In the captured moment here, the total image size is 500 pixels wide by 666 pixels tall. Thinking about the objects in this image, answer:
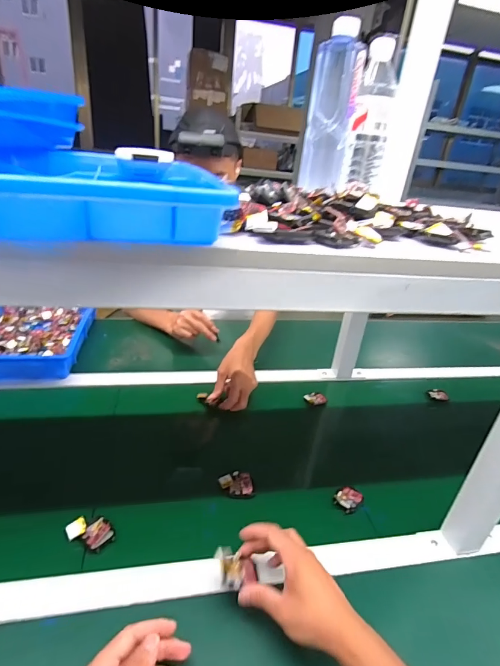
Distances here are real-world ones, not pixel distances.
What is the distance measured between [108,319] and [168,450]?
1.809ft

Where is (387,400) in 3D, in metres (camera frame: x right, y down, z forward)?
(0.330, 0.163, 0.895)

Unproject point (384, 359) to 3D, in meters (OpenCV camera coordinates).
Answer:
(0.527, 0.103, 1.462)

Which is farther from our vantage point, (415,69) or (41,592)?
(415,69)

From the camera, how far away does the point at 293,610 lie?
1.239 ft

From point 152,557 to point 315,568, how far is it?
9.75 inches

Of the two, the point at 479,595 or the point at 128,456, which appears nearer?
the point at 479,595

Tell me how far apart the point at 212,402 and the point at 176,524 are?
0.816 ft

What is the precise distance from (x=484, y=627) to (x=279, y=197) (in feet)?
1.94

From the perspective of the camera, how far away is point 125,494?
4.247ft

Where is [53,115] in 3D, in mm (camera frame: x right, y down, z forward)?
(-240, -266, 453)

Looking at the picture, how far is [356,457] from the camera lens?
3.153 ft

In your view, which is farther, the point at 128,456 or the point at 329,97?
the point at 128,456

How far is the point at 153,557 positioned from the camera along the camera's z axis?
522 millimetres

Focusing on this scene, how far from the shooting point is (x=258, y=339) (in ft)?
2.75

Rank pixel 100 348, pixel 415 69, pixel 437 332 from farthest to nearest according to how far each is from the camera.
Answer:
pixel 437 332 > pixel 100 348 > pixel 415 69

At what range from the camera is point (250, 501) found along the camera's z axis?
583 mm

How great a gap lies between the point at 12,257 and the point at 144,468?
3.739 ft

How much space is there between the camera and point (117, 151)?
0.33 m

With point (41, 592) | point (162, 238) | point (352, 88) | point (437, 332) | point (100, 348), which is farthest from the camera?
point (437, 332)

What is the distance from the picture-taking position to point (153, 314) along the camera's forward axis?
1.02 m

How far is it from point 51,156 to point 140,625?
1.734ft

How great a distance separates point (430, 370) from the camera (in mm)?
819
